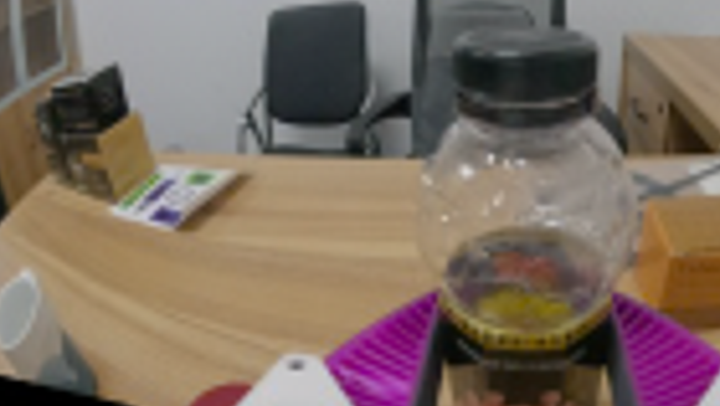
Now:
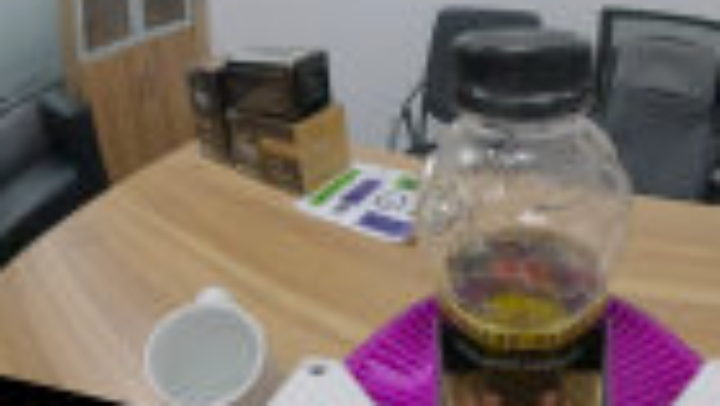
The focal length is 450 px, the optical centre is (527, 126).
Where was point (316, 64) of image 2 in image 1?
[109, 78]
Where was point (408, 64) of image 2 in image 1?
[247, 71]
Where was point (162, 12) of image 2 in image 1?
[42, 58]
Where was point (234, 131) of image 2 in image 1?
[67, 153]
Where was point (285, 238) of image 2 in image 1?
[99, 240]
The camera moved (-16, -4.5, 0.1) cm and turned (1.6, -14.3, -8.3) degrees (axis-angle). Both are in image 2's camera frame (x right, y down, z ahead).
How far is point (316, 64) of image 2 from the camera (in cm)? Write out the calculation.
Match in image 1: (109, 78)
Lens distortion: too large to triangulate
Depth: about 49.4 cm
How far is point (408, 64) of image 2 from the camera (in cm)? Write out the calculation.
Match in image 1: (247, 71)
Lens distortion: too large to triangulate
Depth: about 180.2 cm
